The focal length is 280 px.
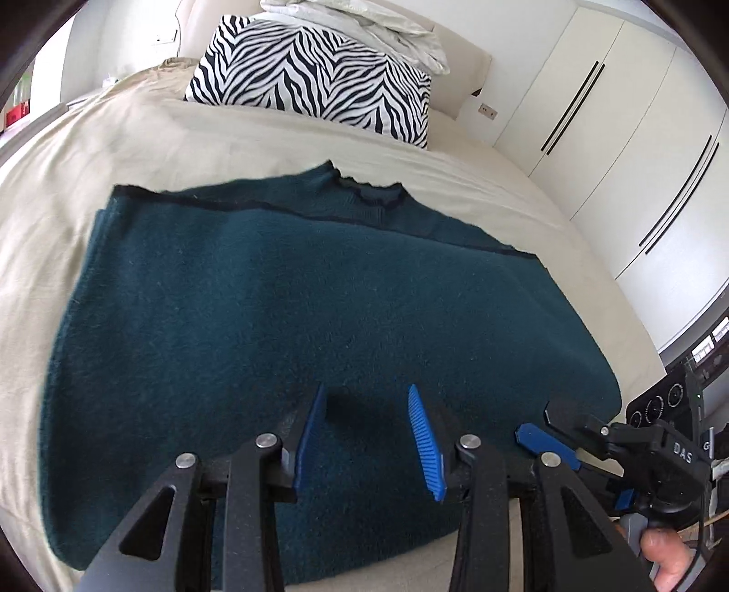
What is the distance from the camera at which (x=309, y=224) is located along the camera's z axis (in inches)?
7.85

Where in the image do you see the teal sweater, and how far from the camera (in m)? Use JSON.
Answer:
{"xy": [283, 319], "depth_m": 0.151}

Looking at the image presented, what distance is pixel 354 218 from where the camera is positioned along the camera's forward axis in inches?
9.53

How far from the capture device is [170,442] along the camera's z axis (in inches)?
3.76

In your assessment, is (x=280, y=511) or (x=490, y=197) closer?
(x=280, y=511)

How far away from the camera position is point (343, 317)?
0.17 metres

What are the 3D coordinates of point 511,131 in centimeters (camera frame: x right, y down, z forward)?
(117.5, -145.5, 164.0)

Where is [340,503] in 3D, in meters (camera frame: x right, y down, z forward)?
(-0.010, 0.082, 0.101)

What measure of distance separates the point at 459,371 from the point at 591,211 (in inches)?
71.98

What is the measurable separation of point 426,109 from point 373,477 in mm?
769

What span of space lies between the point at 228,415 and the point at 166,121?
1.525 ft

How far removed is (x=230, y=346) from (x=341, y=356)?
0.196ft

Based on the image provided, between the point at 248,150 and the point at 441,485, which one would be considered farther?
the point at 248,150

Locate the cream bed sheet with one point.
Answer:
(91,150)

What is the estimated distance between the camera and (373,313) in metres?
0.17

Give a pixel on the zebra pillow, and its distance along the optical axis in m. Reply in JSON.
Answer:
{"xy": [315, 78], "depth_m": 0.435}

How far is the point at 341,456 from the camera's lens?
117 mm

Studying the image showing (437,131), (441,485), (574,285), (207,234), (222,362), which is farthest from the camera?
(437,131)

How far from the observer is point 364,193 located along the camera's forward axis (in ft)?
0.87

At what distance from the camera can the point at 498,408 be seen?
16.3cm
